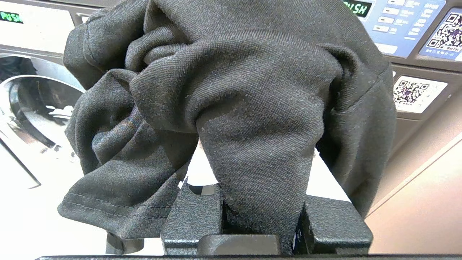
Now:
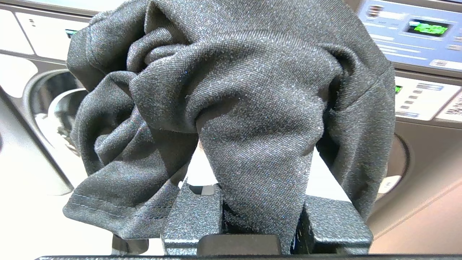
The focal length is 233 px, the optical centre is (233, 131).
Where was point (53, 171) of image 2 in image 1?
[16, 164]
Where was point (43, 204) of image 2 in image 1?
[9, 198]
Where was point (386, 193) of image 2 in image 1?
hidden
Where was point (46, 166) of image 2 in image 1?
[7, 158]
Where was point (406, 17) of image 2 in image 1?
out of view
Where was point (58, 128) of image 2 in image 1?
[9, 117]
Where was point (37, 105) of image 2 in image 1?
out of view
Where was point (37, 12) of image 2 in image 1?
out of view
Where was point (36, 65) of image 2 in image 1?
out of view
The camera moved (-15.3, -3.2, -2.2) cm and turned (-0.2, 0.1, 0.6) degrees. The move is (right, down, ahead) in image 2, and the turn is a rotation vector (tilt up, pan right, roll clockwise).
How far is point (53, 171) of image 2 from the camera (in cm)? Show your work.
In image 1: (16, 164)
Lens distortion: small
With the camera's turn undone = (16, 164) rotated by (0.2, -0.1, -0.6) degrees = (16, 165)
Shift in x = 16 - 53 = -37 px
Pixels from centre = 16 - 233 = -217 px
Depth = (focal length * move right - pixels from centre * move ahead) / shift = (233 * (-15.3) - (-217) * (-2.2)) / (-37) = (-3564.9 - 477.4) / (-37) = -4042.3 / (-37) = 109.3 cm
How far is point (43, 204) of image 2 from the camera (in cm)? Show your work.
In image 1: (9, 198)
Lens distortion: small
With the camera's turn undone = (9, 198) rotated by (0.2, -0.1, -0.6) degrees = (9, 200)
Shift in x = 9 - 43 = -34 px
Pixels from centre = 9 - 233 = -224 px
Depth = (focal length * move right - pixels from centre * move ahead) / shift = (233 * (-15.3) - (-224) * (-2.2)) / (-34) = (-3564.9 - 492.8) / (-34) = -4057.7 / (-34) = 119.3 cm
